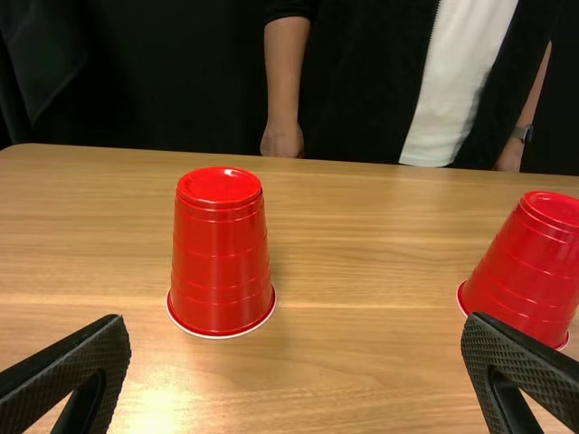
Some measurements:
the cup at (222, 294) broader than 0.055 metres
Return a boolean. true
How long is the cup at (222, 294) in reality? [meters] The estimate for the length of the cup at (222, 294) is 0.135 metres.
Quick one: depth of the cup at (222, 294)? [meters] In camera coordinates, the cup at (222, 294) has a depth of 0.265 metres.
